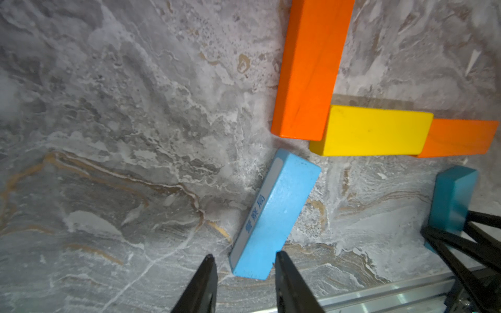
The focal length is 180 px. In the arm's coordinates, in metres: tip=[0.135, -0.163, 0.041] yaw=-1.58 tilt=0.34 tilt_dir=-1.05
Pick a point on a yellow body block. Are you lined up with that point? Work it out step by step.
Yellow body block: pixel (362, 131)
Where the gripper would land: (233, 223)
Offset right in the picture ≈ 0.082 m
Offset up in the picture ≈ 0.060 m
Picture right, in the arm's axes = (cos(yaw), sin(yaw)) = (cos(-1.58), sin(-1.58)) = (-0.009, -1.000)
Picture up, in the arm's axes = (-sin(yaw), cos(yaw)) = (1.000, -0.009)
Move = offset right * picture right + offset up * picture up = 0.082 * (-0.009, -1.000) + 0.060 * (1.000, -0.009) = (0.059, -0.083) m
New position = tip + move = (0.135, -0.163) + (0.059, -0.083) = (0.194, -0.246) m
Distance to move = sqrt(0.059^2 + (-0.083)^2) = 0.102 m
Lined up (within 0.02 m)? 0.102 >= 0.02, so no
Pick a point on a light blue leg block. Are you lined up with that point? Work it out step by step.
Light blue leg block: pixel (291, 177)
Where the gripper would land: (233, 223)
Offset right in the picture ≈ 0.035 m
Offset up in the picture ≈ 0.034 m
Picture right, in the arm's axes = (cos(yaw), sin(yaw)) = (cos(-1.58), sin(-1.58)) = (-0.009, -1.000)
Picture up, in the arm's axes = (-sin(yaw), cos(yaw)) = (1.000, -0.009)
Move = offset right * picture right + offset up * picture up = 0.035 * (-0.009, -1.000) + 0.034 * (1.000, -0.009) = (0.034, -0.035) m
New position = tip + move = (0.135, -0.163) + (0.034, -0.035) = (0.169, -0.198) m
Distance to move = sqrt(0.034^2 + (-0.035)^2) = 0.049 m
Lined up (within 0.02 m)? 0.049 >= 0.02, so no
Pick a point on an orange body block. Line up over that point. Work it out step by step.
Orange body block: pixel (319, 20)
Where the gripper would land: (233, 223)
Offset right in the picture ≈ 0.043 m
Offset up in the picture ≈ 0.112 m
Picture right, in the arm's axes = (cos(yaw), sin(yaw)) = (cos(-1.58), sin(-1.58)) = (-0.009, -1.000)
Picture up, in the arm's axes = (-sin(yaw), cos(yaw)) = (1.000, -0.009)
Move = offset right * picture right + offset up * picture up = 0.043 * (-0.009, -1.000) + 0.112 * (1.000, -0.009) = (0.112, -0.044) m
New position = tip + move = (0.135, -0.163) + (0.112, -0.044) = (0.247, -0.207) m
Distance to move = sqrt(0.112^2 + (-0.044)^2) = 0.120 m
Lined up before the move (within 0.02 m)? 0.120 >= 0.02, so no
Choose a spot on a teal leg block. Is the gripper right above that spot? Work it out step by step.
Teal leg block: pixel (449, 217)
Where the gripper would land: (233, 223)
Offset right in the picture ≈ 0.210 m
Offset up in the picture ≈ -0.025 m (measured parallel to the ground, though from here the point appears above the landing spot)
Picture right, in the arm's axes = (cos(yaw), sin(yaw)) = (cos(-1.58), sin(-1.58)) = (-0.009, -1.000)
Picture up, in the arm's axes = (-sin(yaw), cos(yaw)) = (1.000, -0.009)
Move = offset right * picture right + offset up * picture up = 0.210 * (-0.009, -1.000) + (-0.025) * (1.000, -0.009) = (-0.027, -0.210) m
New position = tip + move = (0.135, -0.163) + (-0.027, -0.210) = (0.108, -0.373) m
Distance to move = sqrt((-0.027)^2 + (-0.210)^2) = 0.212 m
Lined up (within 0.02 m)? 0.212 >= 0.02, so no
